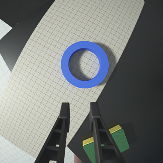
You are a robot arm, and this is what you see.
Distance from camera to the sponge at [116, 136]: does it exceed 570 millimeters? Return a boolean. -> False
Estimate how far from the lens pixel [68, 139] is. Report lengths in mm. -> 299 millimeters
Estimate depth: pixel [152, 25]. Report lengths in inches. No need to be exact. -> 12 inches
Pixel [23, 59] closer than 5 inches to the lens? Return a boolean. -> False
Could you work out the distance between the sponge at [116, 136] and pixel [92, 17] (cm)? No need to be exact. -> 31 centimeters
